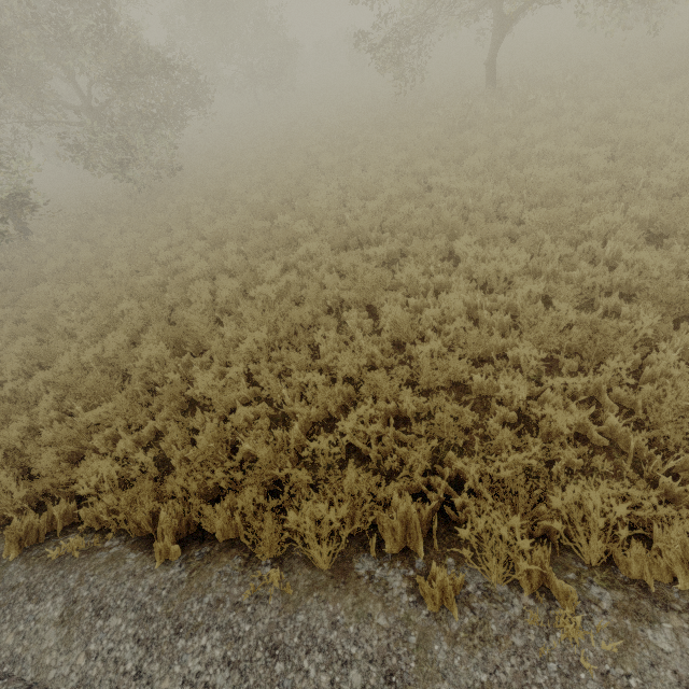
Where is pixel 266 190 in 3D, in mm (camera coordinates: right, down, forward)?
(-2770, -5483, 12227)

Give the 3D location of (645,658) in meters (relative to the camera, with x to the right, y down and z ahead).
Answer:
(2.12, 2.22, 2.43)

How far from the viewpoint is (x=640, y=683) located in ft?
7.71

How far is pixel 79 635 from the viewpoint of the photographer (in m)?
3.42

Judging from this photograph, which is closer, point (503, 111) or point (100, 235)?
point (503, 111)

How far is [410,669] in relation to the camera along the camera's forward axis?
2674 mm

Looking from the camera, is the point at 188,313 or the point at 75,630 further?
the point at 188,313

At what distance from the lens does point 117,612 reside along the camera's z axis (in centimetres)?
349

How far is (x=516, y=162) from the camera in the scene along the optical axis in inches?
352

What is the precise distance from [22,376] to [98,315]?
238cm

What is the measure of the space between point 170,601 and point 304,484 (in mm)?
1692

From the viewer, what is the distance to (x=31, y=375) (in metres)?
7.87

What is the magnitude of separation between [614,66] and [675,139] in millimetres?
7057

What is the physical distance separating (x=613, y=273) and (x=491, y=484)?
4.32 meters

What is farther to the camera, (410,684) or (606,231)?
(606,231)

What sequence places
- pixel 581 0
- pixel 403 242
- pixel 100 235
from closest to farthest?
pixel 403 242 → pixel 100 235 → pixel 581 0

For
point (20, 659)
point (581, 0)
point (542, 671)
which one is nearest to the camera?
point (542, 671)

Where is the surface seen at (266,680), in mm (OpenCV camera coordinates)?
(-643, 2769, 2836)

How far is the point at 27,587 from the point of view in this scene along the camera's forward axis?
392 centimetres

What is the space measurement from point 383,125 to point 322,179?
4754 millimetres

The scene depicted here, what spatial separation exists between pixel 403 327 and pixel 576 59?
17669 mm

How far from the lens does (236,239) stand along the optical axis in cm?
1033

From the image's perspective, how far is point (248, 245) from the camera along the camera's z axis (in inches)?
354
